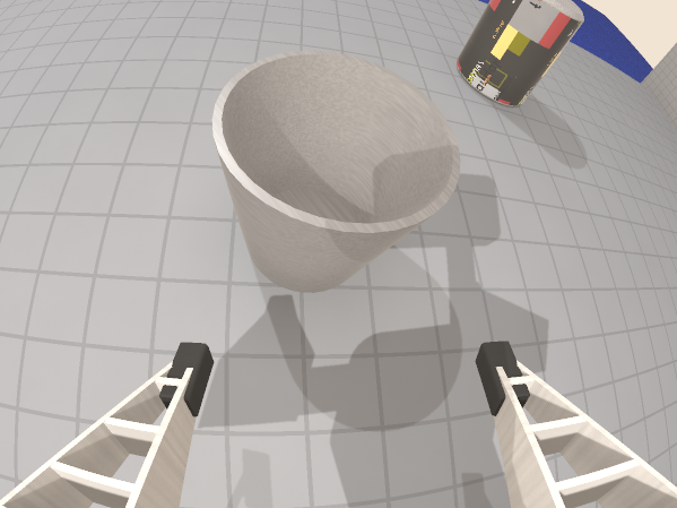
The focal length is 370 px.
The depth of the spot at (607, 239) minus the depth of the spot at (365, 295) comes out to 7 centimeters.
The can at (518, 37) is at a depth of 23 centimeters.
Between the spot at (157, 101) and the spot at (135, 347), the more distant from the lens is the spot at (157, 101).
The picture puts the spot at (3, 101) at a depth of 18 centimeters.
Depth-wise, of the spot at (324, 335) and the spot at (83, 49), the nearer is the spot at (324, 335).
The actual distance between the can at (518, 37) and the cup at (329, 163) is close to 19 centimeters.
